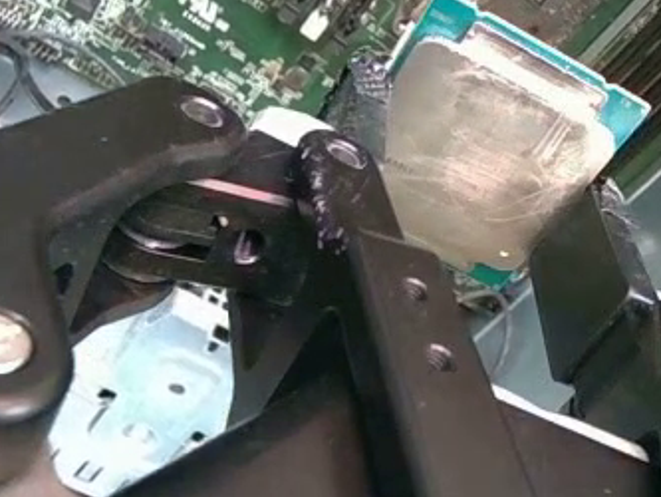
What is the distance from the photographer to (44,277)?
0.239ft

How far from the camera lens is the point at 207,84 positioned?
0.321 m

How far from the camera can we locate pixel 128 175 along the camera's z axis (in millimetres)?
89

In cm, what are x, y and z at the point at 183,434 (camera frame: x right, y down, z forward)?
(-5.8, 7.4, 32.6)

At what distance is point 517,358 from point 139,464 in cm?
16.5

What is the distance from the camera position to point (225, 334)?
0.294 m

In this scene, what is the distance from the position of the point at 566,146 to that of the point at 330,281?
6.2cm

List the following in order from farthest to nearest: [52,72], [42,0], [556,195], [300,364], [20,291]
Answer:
[52,72] > [42,0] > [556,195] > [300,364] > [20,291]

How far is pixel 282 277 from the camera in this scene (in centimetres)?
11.4

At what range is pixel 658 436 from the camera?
3.66 inches

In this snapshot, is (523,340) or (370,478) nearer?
(370,478)

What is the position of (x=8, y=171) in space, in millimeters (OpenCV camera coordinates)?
(-32, -8, 81)

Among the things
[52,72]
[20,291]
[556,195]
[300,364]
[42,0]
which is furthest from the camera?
[52,72]

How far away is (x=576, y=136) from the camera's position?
5.22 inches

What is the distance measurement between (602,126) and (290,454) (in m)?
0.088

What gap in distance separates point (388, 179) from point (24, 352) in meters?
0.084

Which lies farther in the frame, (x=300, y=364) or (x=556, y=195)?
(x=556, y=195)

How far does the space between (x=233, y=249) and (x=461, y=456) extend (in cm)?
5.3

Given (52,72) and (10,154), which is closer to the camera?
(10,154)

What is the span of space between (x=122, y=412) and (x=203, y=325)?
0.061 m

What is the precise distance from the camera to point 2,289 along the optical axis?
69 millimetres

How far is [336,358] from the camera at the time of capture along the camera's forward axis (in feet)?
0.292

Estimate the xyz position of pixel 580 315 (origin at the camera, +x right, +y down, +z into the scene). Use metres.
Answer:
(0.041, 0.011, 0.127)
